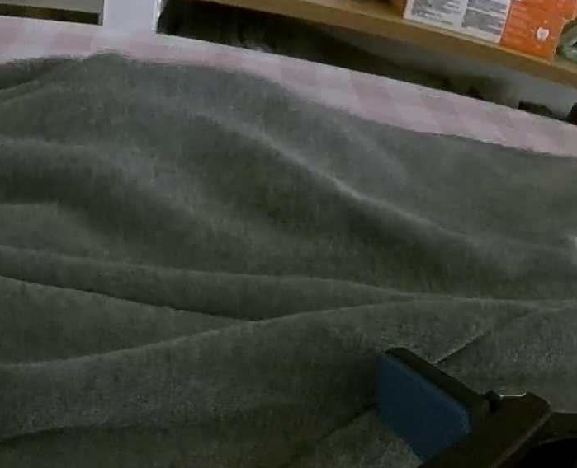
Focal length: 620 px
The point at [88, 339] has a depth from the camera of 0.140 m.
Between the point at [306, 410] and the point at [327, 32], the more distant from the lens is the point at [327, 32].
From the viewpoint of this photo, the point at [246, 7] is 0.443 m away.
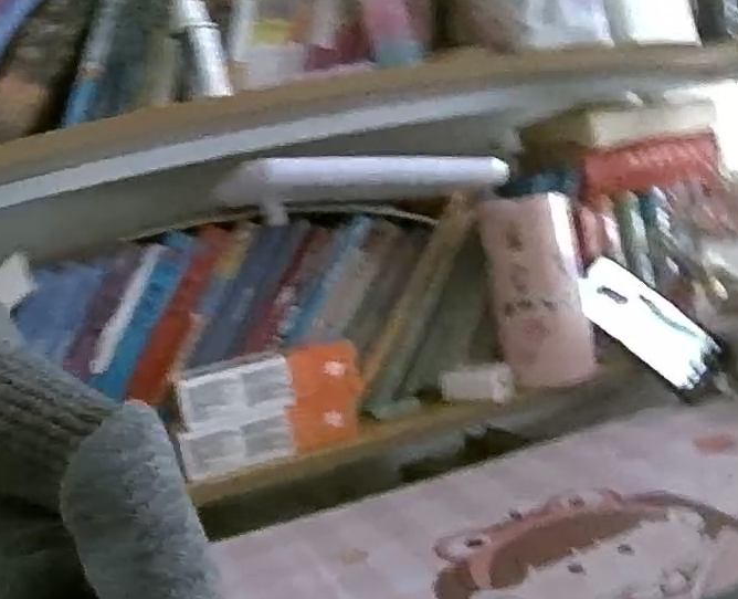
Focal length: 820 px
The point at [432, 270] has a depth from the camera of 0.736 m.
Between the point at [470, 500] and the point at [726, 59], the more distant from the lens is the point at [726, 59].
From the viewpoint of this photo, the point at [497, 423] is 0.738 m away.
